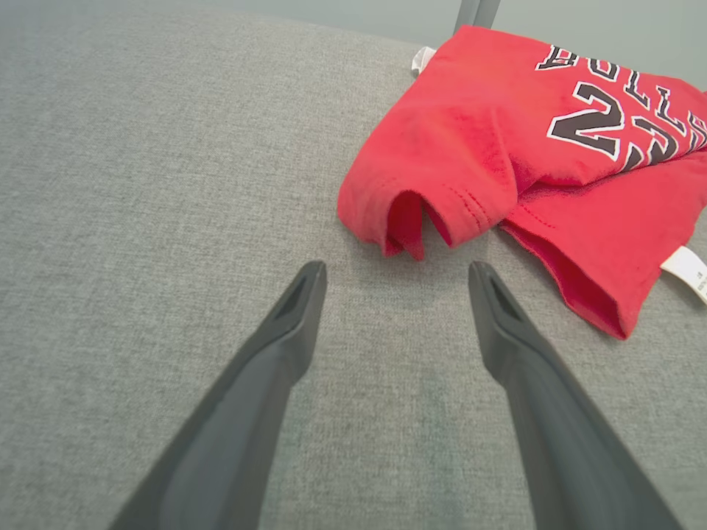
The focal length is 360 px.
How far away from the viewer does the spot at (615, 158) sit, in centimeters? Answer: about 20 cm
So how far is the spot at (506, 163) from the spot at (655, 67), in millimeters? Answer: about 801 mm
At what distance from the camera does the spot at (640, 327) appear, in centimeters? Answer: about 15 cm
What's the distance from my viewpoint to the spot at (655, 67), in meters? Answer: about 0.63 m
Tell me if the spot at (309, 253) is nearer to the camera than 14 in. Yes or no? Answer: yes
